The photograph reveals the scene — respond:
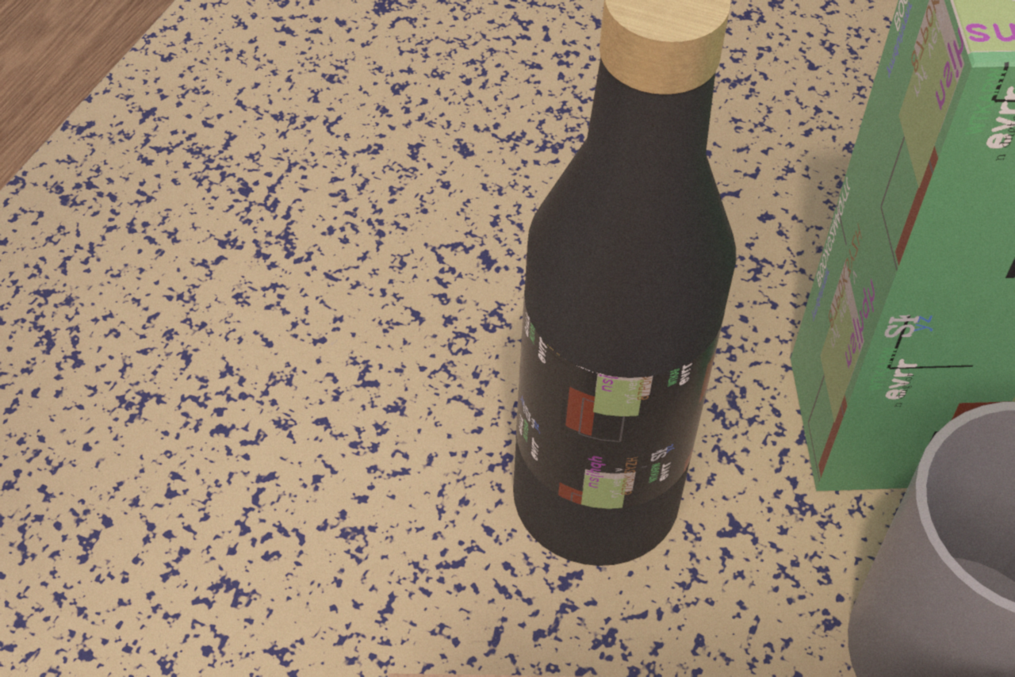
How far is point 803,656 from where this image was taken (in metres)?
0.523

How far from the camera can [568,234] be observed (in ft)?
1.389

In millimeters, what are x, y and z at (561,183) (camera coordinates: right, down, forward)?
(15, -43, 429)

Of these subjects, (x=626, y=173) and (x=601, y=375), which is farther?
(x=601, y=375)

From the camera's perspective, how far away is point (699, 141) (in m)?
0.397

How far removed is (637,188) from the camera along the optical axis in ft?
1.323

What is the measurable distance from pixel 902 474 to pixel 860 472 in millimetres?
16

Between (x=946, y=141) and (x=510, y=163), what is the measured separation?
26.5 centimetres

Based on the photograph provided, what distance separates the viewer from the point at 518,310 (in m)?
0.605

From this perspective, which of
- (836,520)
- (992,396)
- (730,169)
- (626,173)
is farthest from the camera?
(730,169)

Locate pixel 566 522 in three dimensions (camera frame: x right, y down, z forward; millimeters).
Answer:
(20, 61, 522)

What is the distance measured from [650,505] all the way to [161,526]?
0.562 ft

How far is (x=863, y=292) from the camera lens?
0.492 m

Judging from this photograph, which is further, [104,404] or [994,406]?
[104,404]

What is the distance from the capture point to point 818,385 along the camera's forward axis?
1.811 feet

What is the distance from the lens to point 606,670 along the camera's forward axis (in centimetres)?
51.8

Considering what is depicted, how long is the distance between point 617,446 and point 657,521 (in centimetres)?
6.1

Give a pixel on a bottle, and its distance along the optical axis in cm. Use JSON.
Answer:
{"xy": [625, 294], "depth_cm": 42.3}
